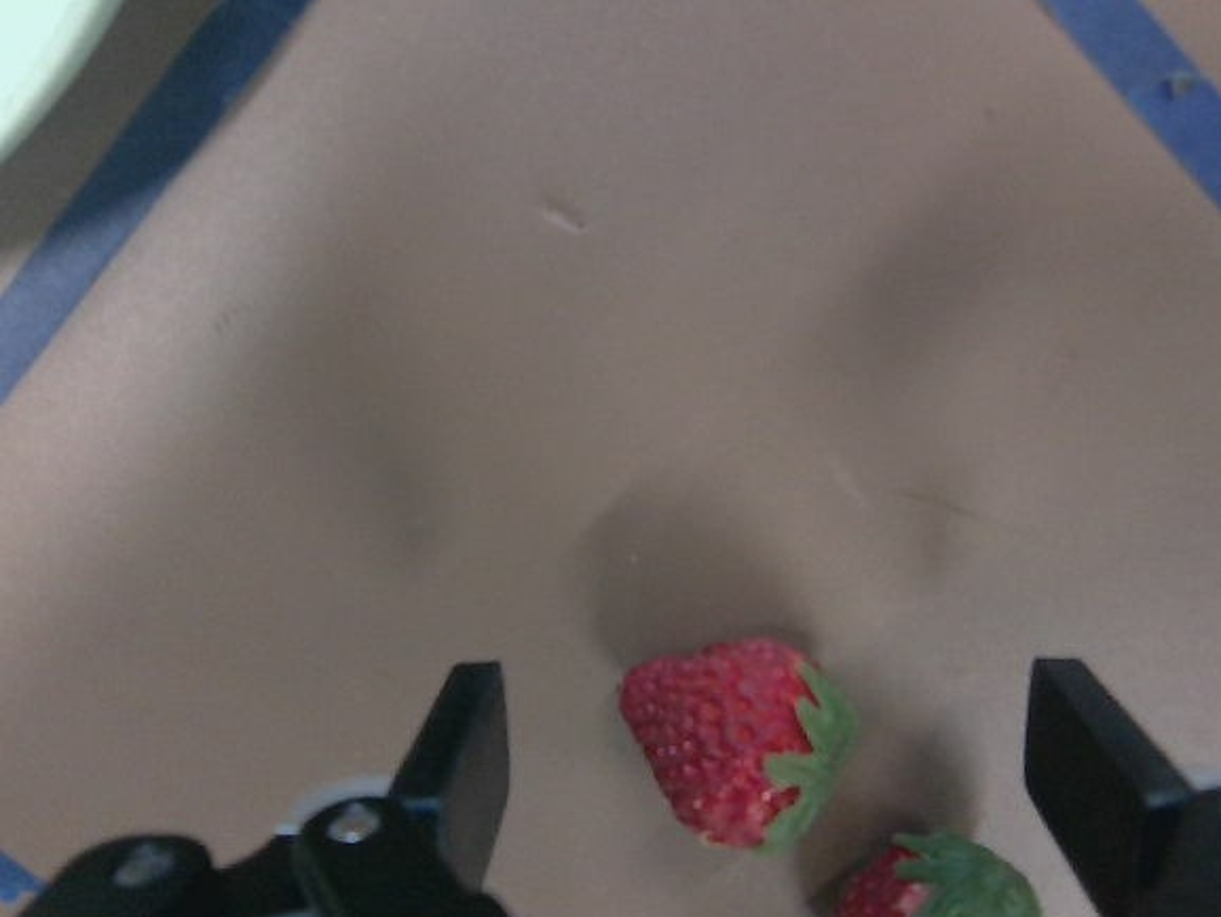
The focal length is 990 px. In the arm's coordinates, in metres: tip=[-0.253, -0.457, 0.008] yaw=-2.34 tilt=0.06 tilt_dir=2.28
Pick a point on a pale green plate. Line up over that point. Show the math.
Pale green plate: at (58, 9)
Spot straight below the gripper: (763, 709)
Offset right in the image ≈ -0.085 m
Offset up in the image ≈ 0.103 m
Image right, in the arm's axes = (cos(yaw), sin(yaw)) = (cos(-2.34), sin(-2.34)) = (-0.696, -0.718)
Image up, in the arm's axes = (-sin(yaw), cos(yaw)) = (0.718, -0.696)
Move = offset right * image right + offset up * image up = -0.085 * (-0.696, -0.718) + 0.103 * (0.718, -0.696) = (0.133, -0.011) m
Goal = tip + move = (-0.253, -0.457) + (0.133, -0.011) = (-0.120, -0.468) m
Distance to move = sqrt(0.133^2 + (-0.011)^2) = 0.133 m
Lined up before the move (within 0.02 m)? 0.133 >= 0.02, so no
